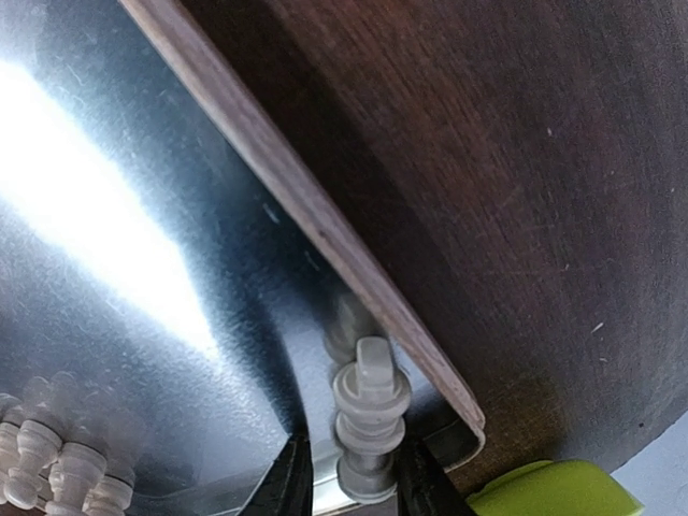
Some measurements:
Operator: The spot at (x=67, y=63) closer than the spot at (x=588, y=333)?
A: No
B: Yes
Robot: B: Yes
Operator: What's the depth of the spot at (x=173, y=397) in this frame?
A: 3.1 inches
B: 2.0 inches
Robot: A: 3.1 inches
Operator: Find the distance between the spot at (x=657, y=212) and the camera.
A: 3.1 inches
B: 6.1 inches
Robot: A: 3.1 inches
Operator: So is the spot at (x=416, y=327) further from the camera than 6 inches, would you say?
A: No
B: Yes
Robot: A: No
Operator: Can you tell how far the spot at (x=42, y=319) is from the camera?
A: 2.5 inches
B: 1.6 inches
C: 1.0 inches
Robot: A: 2.5 inches
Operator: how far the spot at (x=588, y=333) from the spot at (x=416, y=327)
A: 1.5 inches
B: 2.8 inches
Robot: B: 2.8 inches
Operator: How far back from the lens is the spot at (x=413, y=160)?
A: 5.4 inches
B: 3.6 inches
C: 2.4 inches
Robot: C: 2.4 inches
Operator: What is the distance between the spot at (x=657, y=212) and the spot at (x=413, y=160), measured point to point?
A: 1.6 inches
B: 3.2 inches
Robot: B: 3.2 inches
